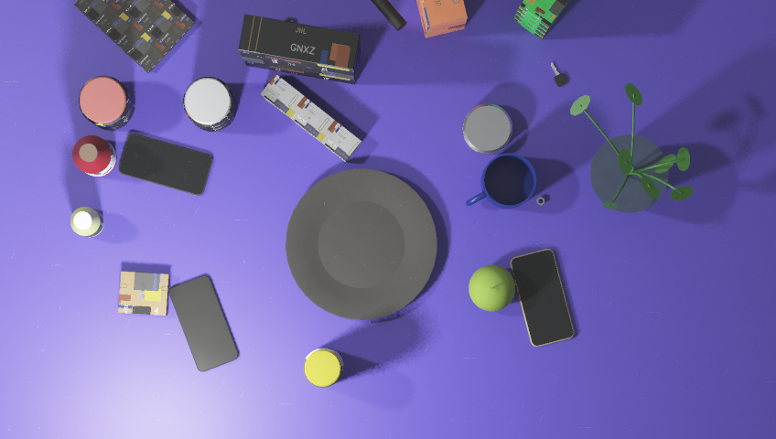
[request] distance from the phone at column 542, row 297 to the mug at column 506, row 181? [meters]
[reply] My estimate is 0.21 meters.
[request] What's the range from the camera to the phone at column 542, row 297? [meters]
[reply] About 4.85 meters from the camera.
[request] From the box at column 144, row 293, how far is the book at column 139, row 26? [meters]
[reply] That's roughly 0.46 meters.
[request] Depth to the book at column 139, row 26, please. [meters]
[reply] Roughly 4.85 meters from the viewpoint.
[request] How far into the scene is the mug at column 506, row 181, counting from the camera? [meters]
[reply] It's roughly 4.86 meters from the lens.
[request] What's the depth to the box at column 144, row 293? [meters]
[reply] 4.83 meters or so.
